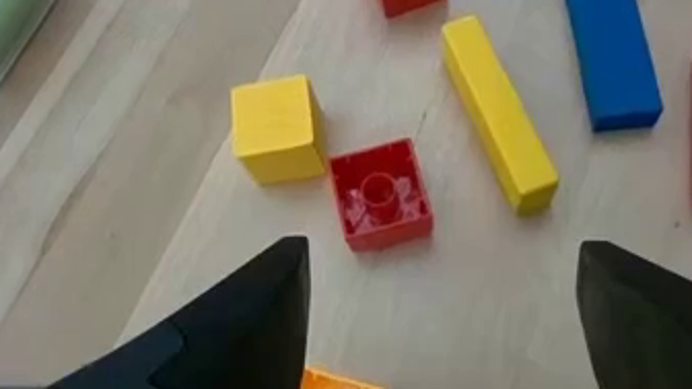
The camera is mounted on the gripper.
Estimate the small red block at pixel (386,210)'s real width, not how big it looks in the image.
3 cm
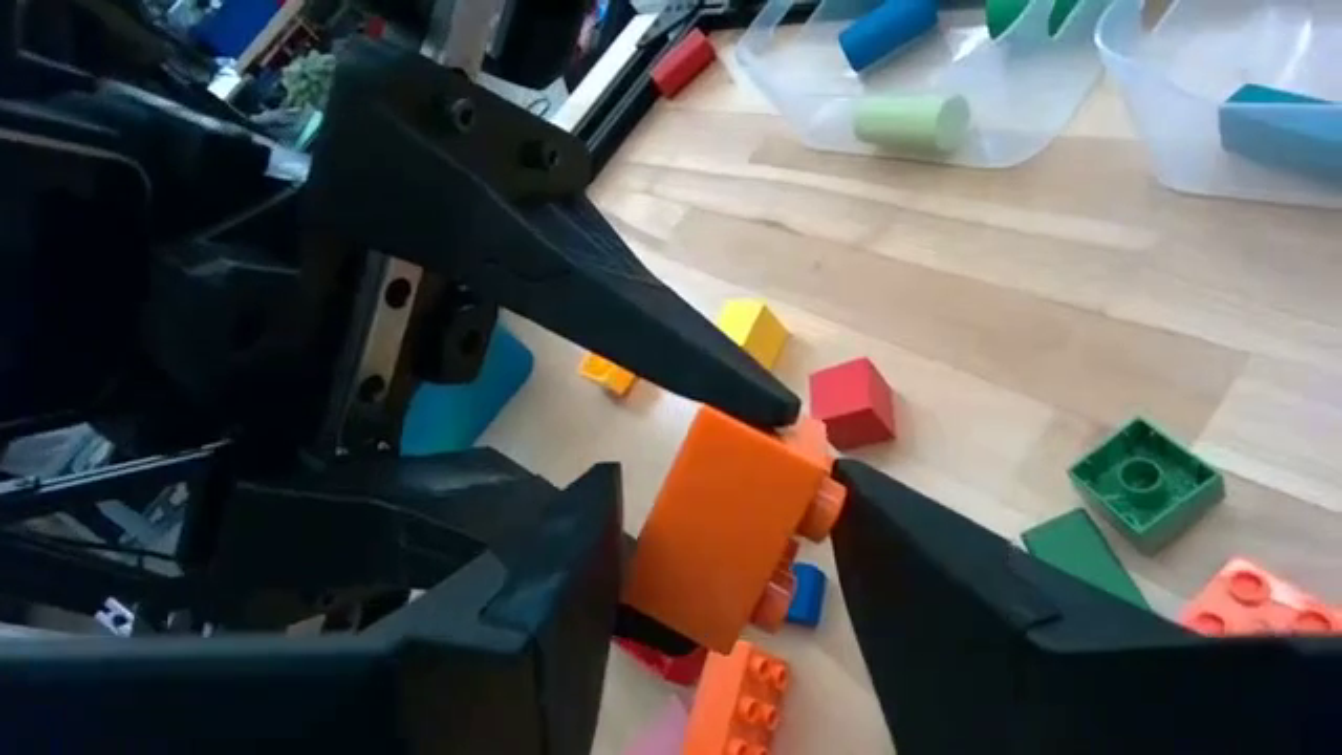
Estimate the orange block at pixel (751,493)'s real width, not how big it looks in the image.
2 cm
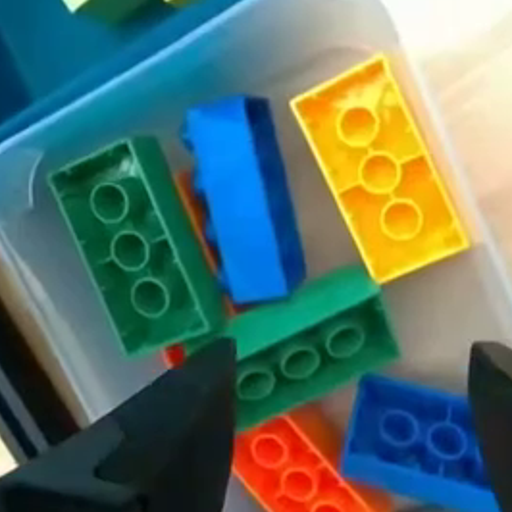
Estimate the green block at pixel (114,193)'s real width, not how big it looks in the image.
3 cm
